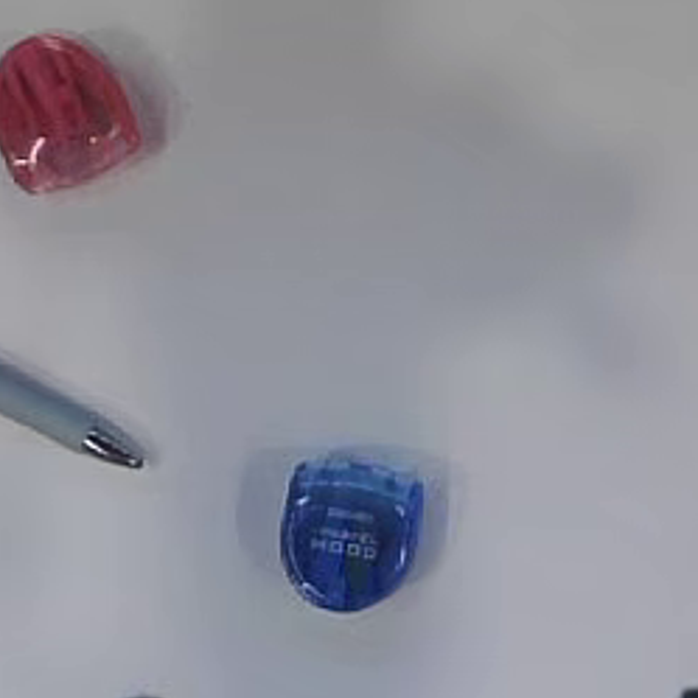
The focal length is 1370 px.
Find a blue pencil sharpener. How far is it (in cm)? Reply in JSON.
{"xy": [354, 531], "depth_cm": 37.0}
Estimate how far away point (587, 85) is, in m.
0.390
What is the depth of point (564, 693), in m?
0.381
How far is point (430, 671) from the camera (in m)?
0.385
